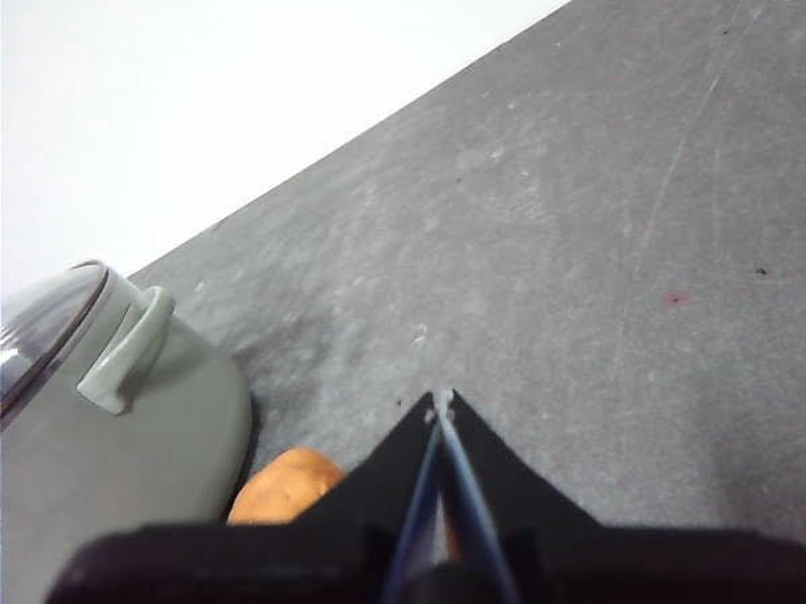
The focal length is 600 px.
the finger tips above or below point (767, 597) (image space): above
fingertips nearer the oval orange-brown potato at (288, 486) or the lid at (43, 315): the oval orange-brown potato
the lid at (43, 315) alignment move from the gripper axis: left by 27.0 cm; down by 9.4 cm
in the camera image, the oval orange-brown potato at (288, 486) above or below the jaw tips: below
